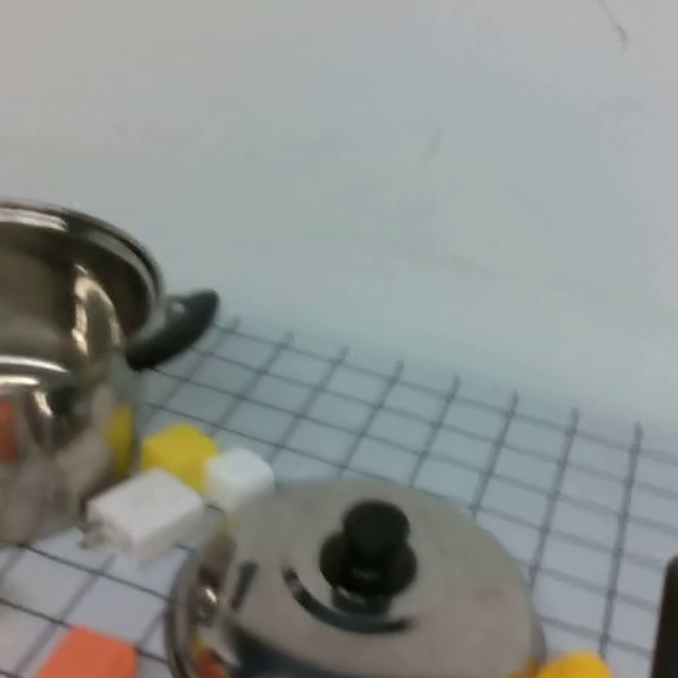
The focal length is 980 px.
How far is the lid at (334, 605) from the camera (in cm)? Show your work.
Real size ≈ 19.8 cm
Edge pixels: (170, 605), (531, 605)
Size in pixels = 531 - 170 = 361 px
Distance from the camera = focal length × real size / size in pixels = 980 × 19.8 / 361 = 53.8 cm
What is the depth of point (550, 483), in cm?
67.1
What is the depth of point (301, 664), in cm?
47.6
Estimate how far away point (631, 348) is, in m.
0.730
